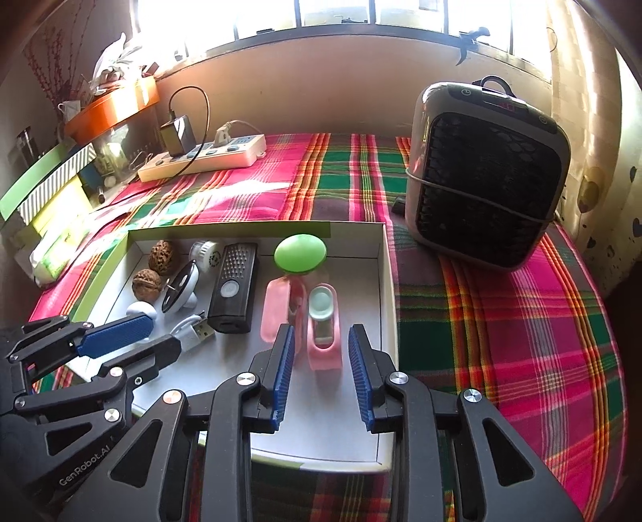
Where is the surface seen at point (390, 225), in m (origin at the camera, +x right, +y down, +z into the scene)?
(0.063, -0.039, 0.211)

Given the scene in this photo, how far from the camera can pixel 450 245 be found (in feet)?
0.54

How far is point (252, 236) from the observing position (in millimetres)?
180

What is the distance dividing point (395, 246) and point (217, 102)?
509mm

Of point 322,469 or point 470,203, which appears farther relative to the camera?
point 470,203

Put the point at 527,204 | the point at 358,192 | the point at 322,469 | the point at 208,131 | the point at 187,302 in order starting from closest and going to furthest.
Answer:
the point at 322,469
the point at 527,204
the point at 187,302
the point at 358,192
the point at 208,131

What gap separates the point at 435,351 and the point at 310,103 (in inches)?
18.71

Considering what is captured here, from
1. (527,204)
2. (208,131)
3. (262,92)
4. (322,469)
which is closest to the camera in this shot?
(322,469)

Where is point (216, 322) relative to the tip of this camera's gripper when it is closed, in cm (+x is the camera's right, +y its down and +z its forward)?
(-6.3, -0.4, 0.9)

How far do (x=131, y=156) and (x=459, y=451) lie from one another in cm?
67.7

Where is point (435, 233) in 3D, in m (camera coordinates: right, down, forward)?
(0.086, -0.026, 0.166)

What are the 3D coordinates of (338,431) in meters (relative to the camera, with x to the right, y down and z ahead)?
(0.010, 0.085, 0.110)

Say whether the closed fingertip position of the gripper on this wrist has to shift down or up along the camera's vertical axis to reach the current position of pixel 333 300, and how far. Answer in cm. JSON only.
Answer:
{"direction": "up", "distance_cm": 1.9}

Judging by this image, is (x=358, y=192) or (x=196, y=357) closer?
(x=196, y=357)

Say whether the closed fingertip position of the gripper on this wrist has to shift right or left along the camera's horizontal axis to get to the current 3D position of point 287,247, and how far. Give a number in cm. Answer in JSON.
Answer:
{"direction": "left", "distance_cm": 2.1}

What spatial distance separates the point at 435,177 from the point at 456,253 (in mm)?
62

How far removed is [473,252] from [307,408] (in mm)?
155

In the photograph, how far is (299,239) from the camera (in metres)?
0.16

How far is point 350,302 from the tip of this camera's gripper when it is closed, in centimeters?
4.1

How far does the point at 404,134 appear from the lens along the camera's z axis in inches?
16.34

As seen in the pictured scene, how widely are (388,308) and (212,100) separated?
0.57m

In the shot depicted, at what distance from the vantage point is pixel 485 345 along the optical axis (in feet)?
0.43

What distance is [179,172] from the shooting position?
33.9cm

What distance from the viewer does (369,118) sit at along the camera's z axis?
409 mm

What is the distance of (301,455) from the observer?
0.335ft

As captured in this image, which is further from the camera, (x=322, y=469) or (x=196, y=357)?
(x=196, y=357)

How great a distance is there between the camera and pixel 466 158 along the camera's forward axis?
121mm
